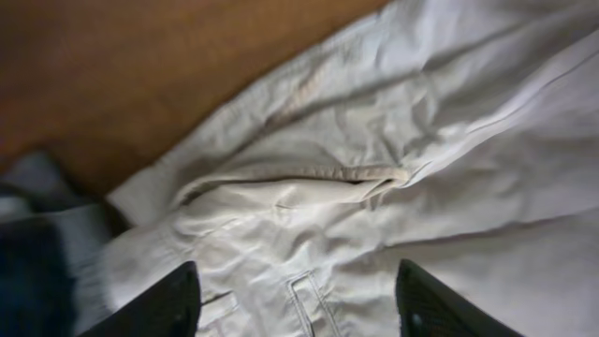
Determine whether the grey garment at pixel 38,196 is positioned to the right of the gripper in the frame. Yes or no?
No.
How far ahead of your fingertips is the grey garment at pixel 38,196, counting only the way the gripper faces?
Roughly 134mm.
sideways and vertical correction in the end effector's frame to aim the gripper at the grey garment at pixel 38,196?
Left by 207mm, down by 52mm.
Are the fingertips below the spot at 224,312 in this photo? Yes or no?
No.
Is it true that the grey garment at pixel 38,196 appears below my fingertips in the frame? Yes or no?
No.
